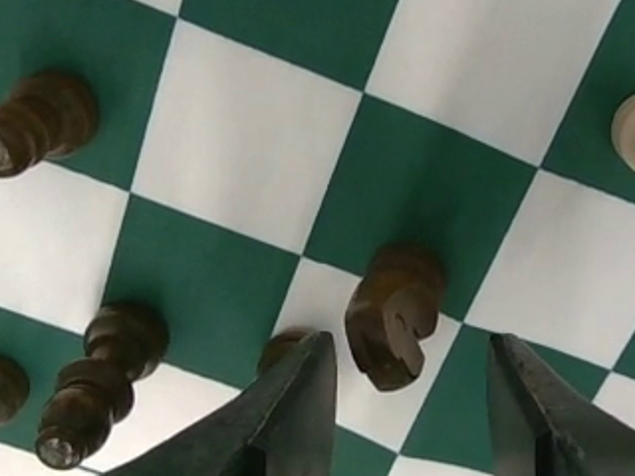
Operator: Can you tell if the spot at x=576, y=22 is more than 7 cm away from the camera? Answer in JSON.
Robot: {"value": true}
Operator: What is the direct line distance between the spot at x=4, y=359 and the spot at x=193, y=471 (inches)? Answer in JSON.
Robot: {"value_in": 4.4}
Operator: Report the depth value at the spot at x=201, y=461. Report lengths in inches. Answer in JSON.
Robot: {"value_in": 3.5}
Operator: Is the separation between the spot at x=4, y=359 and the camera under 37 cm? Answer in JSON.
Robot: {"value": true}
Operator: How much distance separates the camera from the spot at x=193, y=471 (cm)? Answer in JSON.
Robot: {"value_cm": 8.6}
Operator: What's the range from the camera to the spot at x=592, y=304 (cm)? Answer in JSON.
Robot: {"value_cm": 16.1}
